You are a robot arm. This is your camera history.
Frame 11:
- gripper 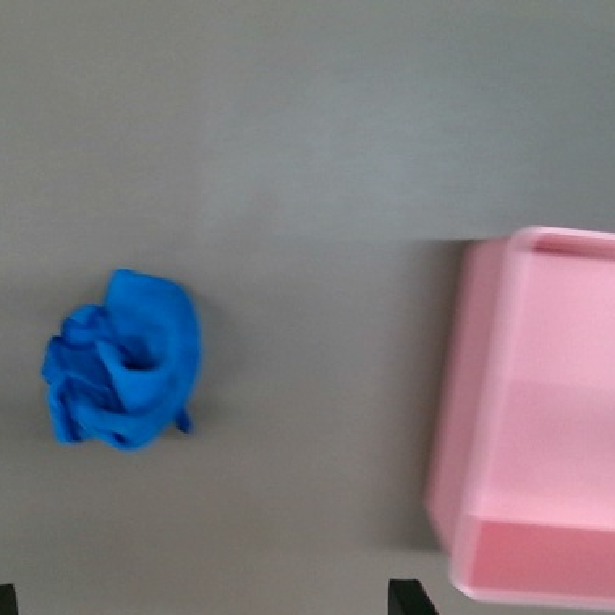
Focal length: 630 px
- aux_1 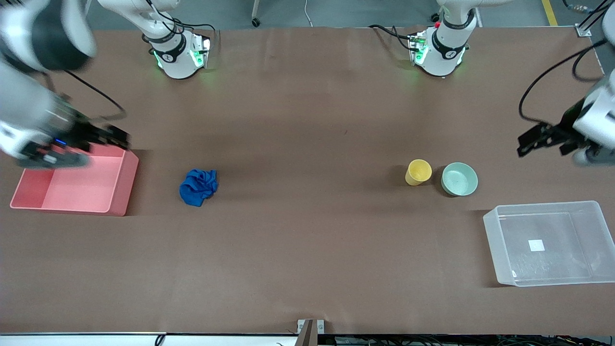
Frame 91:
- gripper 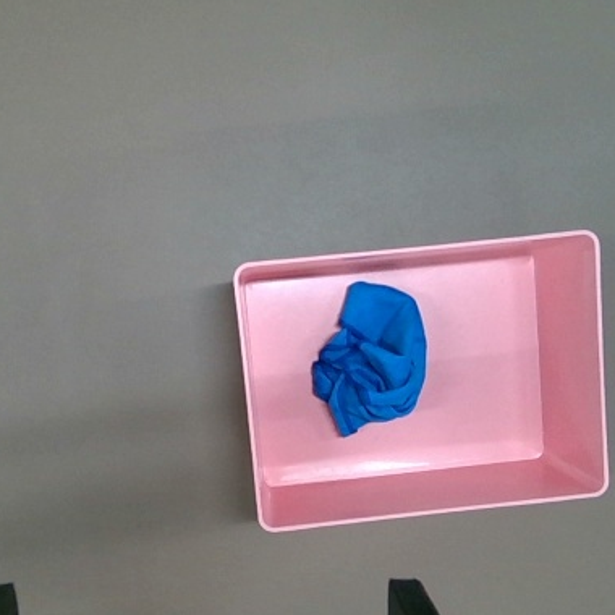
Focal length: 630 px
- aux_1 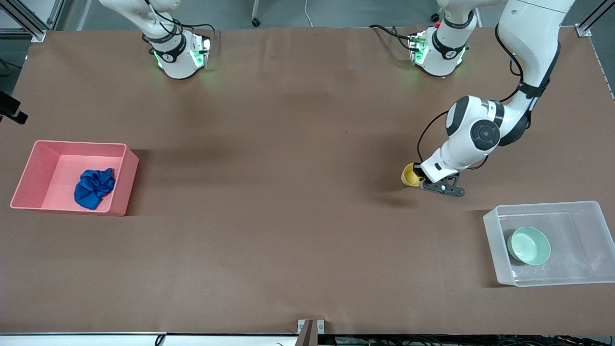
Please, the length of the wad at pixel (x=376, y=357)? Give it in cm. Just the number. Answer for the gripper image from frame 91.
15.1

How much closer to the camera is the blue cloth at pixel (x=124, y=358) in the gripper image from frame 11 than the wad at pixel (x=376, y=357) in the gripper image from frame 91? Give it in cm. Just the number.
15.6

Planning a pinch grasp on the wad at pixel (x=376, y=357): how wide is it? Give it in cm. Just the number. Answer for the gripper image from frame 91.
9.9

